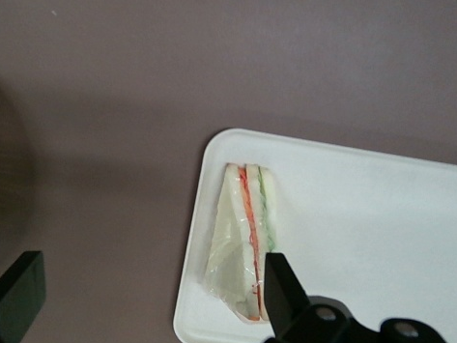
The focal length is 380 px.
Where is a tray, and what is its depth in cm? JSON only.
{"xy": [385, 233], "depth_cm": 41.6}
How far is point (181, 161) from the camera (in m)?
0.406
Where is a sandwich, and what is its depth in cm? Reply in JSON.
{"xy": [243, 237], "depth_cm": 37.6}
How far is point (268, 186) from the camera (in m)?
0.405
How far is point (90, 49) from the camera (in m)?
0.384
